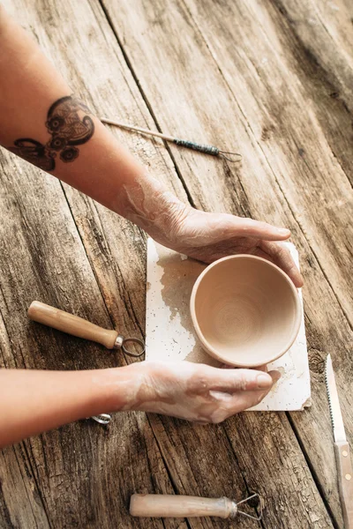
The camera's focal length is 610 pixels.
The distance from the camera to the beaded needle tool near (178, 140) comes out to 91 centimeters.
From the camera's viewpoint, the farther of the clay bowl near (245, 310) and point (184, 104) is point (184, 104).
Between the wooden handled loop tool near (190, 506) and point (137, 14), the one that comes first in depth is the wooden handled loop tool near (190, 506).
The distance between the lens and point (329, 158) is 92 centimeters.
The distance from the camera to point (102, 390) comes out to 71 centimeters.
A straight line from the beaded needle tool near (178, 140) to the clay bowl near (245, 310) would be 28 centimeters long.
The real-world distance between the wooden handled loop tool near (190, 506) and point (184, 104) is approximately 57 centimeters.
